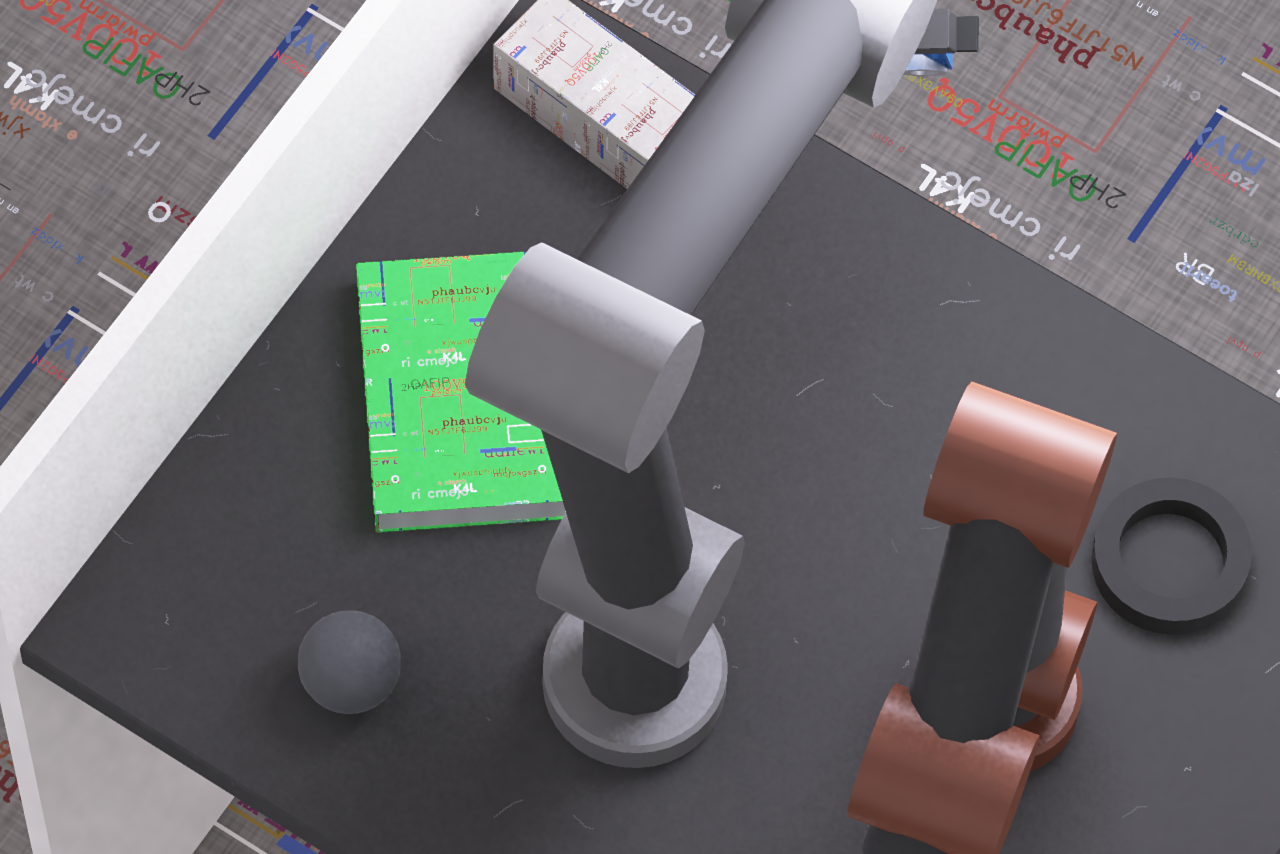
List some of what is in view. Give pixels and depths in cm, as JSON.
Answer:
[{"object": "box", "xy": [587, 87], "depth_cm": 393.1}, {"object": "ball", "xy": [349, 662], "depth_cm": 373.0}]

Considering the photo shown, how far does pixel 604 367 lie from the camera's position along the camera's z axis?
311.3cm

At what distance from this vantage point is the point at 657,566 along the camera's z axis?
349.7 centimetres

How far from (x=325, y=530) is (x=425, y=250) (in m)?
0.233

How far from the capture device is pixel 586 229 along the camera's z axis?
395.6 centimetres

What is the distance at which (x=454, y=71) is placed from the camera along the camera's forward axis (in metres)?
3.991

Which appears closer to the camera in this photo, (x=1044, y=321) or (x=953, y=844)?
(x=953, y=844)

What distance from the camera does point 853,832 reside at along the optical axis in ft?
12.326

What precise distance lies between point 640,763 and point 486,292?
0.371m

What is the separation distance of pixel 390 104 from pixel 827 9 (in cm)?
57.4

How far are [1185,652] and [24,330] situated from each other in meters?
1.288

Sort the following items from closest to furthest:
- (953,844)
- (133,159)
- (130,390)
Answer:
(953,844)
(130,390)
(133,159)

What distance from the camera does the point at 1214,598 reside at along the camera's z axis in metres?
3.813

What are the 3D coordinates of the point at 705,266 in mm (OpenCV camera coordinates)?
(39, -95, 3221)

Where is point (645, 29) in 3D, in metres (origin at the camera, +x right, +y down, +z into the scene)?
(0.005, -0.353, 4.841)

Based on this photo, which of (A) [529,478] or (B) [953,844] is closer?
(B) [953,844]

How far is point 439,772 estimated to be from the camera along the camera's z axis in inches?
148.42

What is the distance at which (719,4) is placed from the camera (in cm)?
485.4
